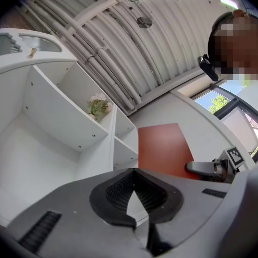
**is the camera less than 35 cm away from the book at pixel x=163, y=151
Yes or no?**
yes

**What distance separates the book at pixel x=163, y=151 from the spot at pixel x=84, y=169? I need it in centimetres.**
31.3 cm

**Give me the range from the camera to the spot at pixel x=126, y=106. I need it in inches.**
51.7 in

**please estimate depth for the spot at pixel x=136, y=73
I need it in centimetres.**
127.2 cm

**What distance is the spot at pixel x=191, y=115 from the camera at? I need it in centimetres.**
77.6 cm

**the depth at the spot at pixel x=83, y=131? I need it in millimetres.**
285 mm

